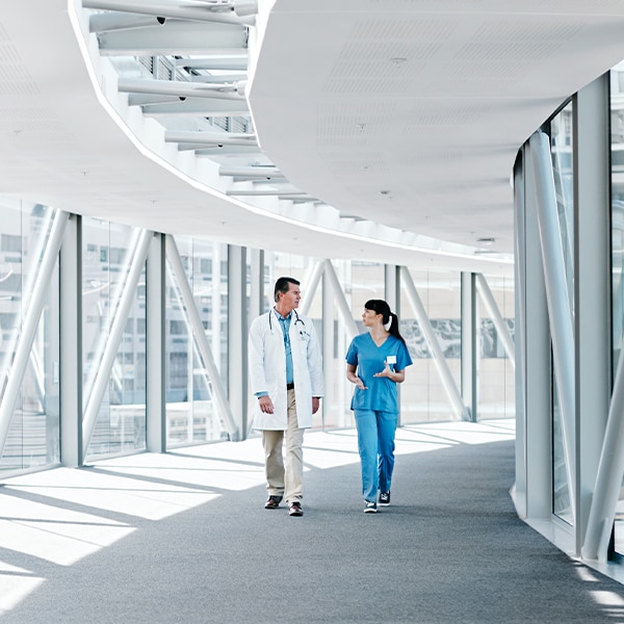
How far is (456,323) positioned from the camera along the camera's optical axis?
24.5m

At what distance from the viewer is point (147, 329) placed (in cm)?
1645

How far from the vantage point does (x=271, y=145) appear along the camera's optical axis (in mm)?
8805

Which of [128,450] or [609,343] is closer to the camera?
[609,343]

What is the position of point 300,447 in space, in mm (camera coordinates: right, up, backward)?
(-99, -1119, -9539)

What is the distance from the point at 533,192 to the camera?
8961mm

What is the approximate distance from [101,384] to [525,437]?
734 cm

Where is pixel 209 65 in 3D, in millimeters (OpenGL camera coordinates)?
(-825, 1990, -9320)

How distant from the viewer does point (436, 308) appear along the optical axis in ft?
79.5

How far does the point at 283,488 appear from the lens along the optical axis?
9.93 meters

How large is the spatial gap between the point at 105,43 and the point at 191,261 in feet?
34.9

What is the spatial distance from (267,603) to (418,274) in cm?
1812

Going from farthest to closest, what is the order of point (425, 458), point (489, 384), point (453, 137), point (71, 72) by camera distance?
1. point (489, 384)
2. point (425, 458)
3. point (453, 137)
4. point (71, 72)

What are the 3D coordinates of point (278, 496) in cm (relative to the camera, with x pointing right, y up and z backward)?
(-29, -158, -992)

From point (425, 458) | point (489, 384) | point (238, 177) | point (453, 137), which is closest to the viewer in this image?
point (453, 137)

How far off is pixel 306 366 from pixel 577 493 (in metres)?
3.16

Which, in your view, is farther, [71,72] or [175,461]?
[175,461]

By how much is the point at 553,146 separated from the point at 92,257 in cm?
797

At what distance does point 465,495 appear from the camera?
1091cm

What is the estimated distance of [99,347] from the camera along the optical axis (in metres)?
15.5

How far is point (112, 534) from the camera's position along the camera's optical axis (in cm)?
854

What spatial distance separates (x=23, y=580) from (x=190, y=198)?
21.1 ft

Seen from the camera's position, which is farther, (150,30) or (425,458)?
(425,458)
